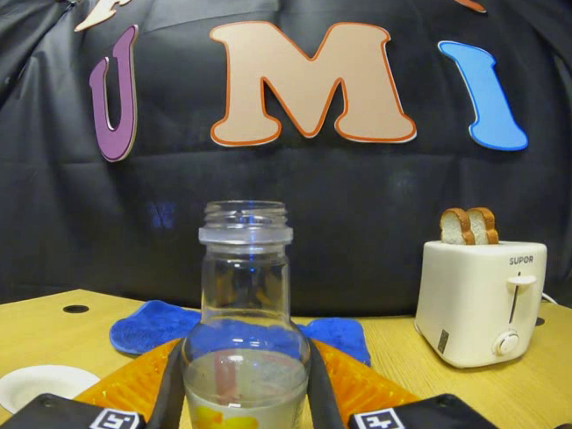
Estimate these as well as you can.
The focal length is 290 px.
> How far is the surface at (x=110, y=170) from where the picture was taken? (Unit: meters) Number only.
0.526
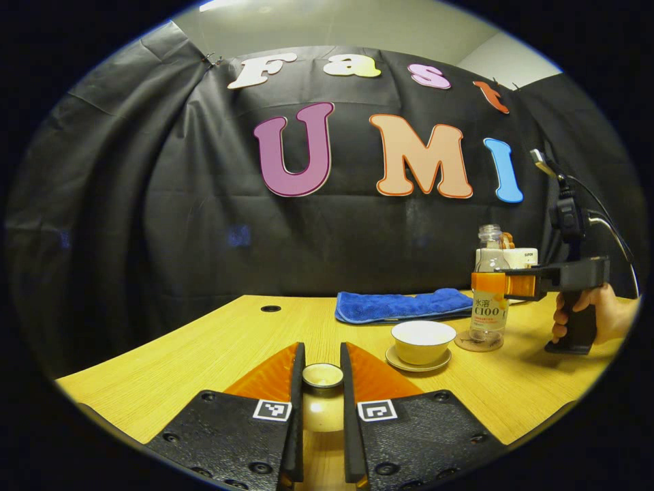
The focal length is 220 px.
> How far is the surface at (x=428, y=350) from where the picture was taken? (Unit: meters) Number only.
0.211
